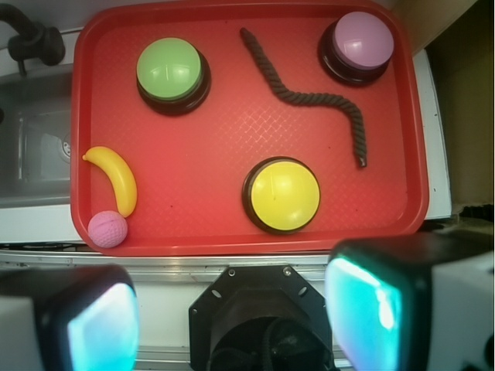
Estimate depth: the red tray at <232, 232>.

294 millimetres

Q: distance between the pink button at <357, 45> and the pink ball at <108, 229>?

342 millimetres

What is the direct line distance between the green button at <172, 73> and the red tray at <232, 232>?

188 millimetres

